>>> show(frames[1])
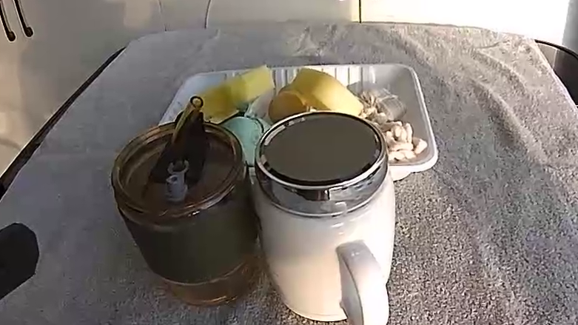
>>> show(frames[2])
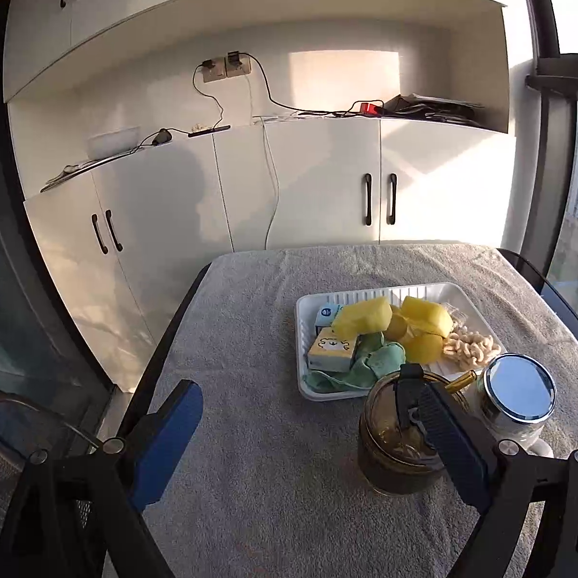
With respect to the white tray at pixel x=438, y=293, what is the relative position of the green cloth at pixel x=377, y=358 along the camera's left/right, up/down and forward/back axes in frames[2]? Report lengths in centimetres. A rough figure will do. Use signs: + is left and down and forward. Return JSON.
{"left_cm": 14, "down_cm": 8, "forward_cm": -15}
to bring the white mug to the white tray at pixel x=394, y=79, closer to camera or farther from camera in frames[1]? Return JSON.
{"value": "farther"}
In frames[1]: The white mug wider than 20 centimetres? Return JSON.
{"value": false}
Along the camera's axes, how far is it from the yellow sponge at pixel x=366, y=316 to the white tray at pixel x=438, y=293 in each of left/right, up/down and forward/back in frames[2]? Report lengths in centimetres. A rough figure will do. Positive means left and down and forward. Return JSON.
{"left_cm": -15, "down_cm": -3, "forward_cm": 11}
